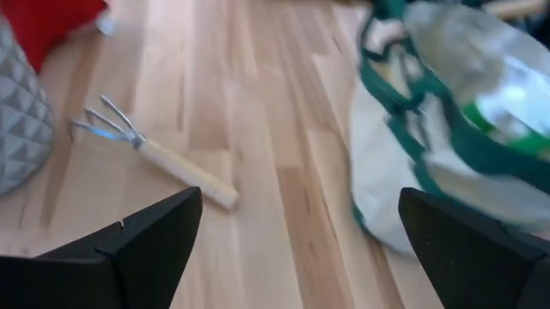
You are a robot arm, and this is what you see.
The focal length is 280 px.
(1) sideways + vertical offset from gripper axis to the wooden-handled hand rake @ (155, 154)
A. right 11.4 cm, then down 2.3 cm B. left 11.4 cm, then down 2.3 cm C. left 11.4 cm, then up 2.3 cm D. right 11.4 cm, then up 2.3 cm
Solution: B
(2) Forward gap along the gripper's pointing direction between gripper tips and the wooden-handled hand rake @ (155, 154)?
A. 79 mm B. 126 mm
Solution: B
